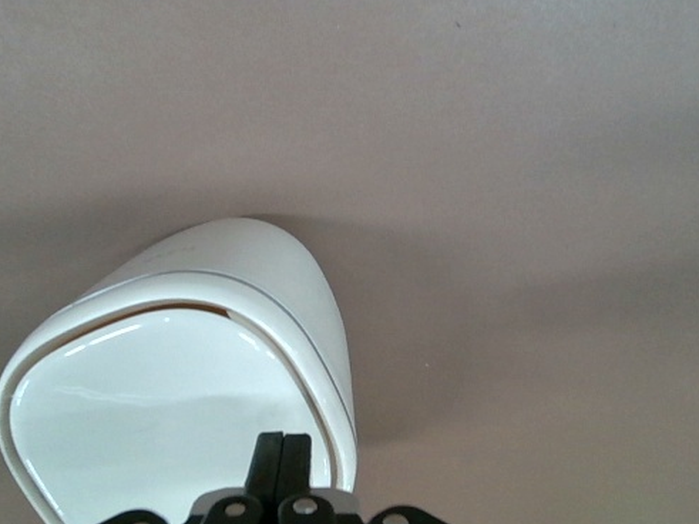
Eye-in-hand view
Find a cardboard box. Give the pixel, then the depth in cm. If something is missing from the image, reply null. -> null
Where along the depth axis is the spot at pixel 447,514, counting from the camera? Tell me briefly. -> From where the picture was taken, the spot at pixel 447,514 is about 36.7 cm away.
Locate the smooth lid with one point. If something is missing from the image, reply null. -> 153,410
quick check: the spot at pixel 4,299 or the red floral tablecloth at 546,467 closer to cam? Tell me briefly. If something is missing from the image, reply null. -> null
